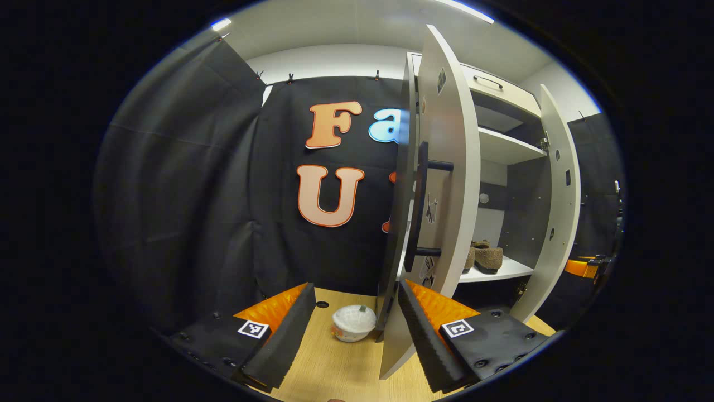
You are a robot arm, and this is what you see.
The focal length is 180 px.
[INFO] depth to the white bowl at pixel (354, 322) (inches): 16.0
[INFO] depth of the spot at (362, 175) (inches): 30.5
[INFO] distance from the white bowl at pixel (354, 322) to the spot at (216, 237) (inches): 26.0
[INFO] measured depth of the spot at (296, 87) (inches): 30.3
[INFO] closer to camera (the spot at (216, 237) vs the spot at (272, 148)): spot at (216, 237)
[INFO] foreground pick, the spot at (370, 326) vs the spot at (212, 227): spot at (370, 326)
[INFO] depth at the spot at (268, 205) (inches): 31.0
